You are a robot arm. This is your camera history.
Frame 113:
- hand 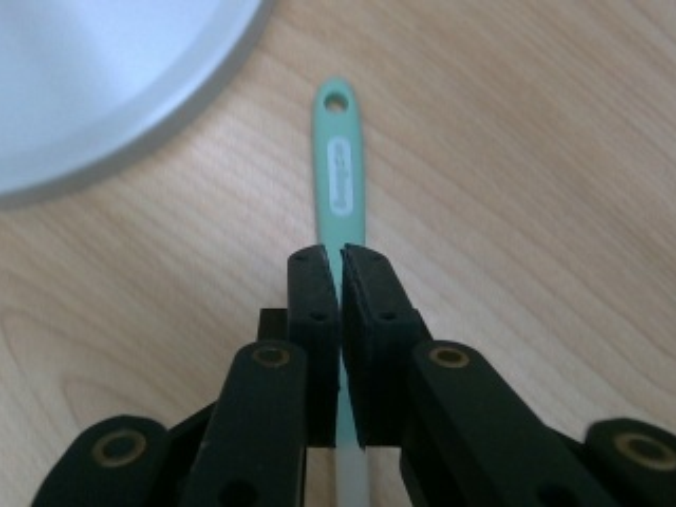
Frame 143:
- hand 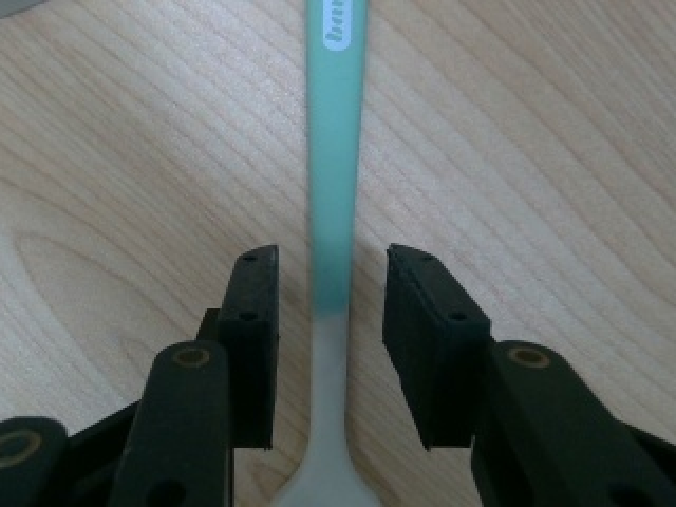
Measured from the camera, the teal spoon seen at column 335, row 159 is 120 mm away.
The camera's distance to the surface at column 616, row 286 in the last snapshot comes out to 133 mm.
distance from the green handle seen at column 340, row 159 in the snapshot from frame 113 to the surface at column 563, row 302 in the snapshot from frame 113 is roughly 82 mm
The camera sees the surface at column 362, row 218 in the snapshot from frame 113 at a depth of 143 mm.
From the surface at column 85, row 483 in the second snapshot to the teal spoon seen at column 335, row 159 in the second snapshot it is 89 mm.
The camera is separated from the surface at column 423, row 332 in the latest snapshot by 79 mm.
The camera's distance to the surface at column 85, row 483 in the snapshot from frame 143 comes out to 57 mm.
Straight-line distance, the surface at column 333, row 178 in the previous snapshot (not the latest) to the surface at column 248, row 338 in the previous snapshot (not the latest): 56 mm.
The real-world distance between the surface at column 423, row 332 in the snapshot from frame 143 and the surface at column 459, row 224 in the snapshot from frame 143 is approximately 56 mm.
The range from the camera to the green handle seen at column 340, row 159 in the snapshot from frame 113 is 144 mm.
